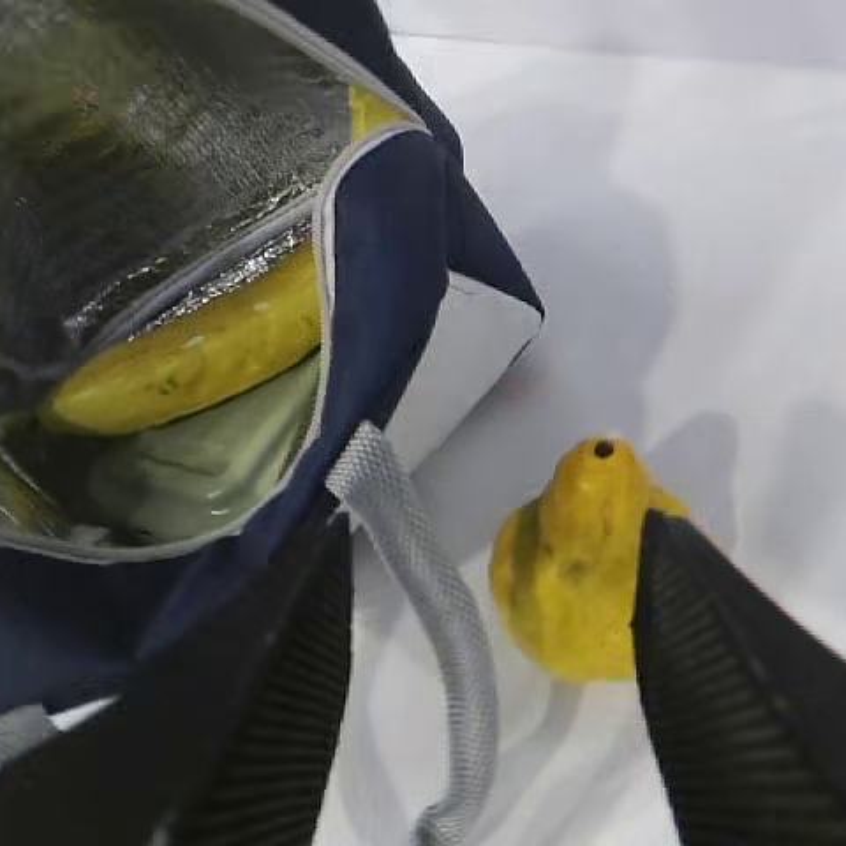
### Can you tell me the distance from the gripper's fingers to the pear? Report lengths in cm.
15.4 centimetres

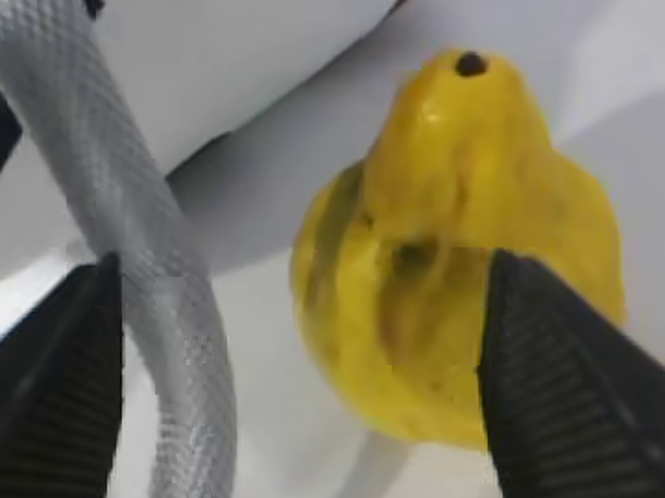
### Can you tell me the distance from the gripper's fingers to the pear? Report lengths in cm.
6.1 centimetres

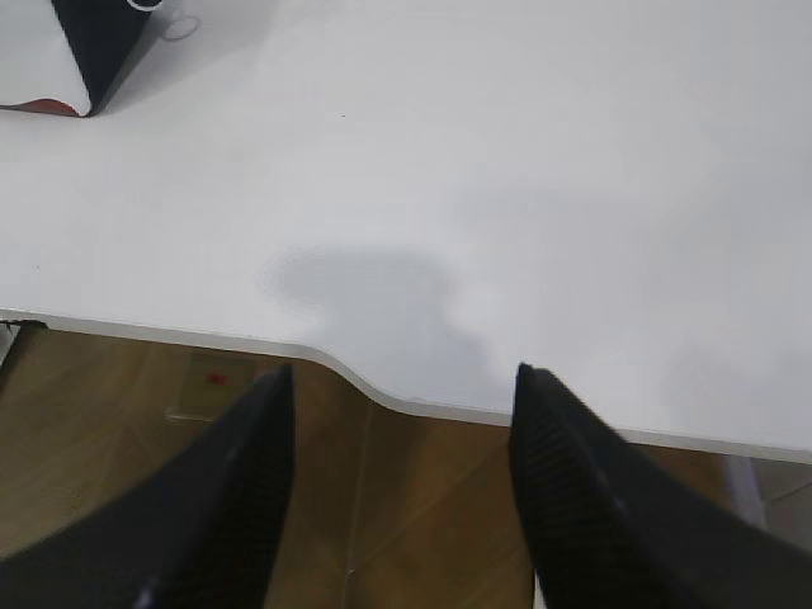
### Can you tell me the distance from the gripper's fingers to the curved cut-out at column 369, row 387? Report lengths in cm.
21.1 centimetres

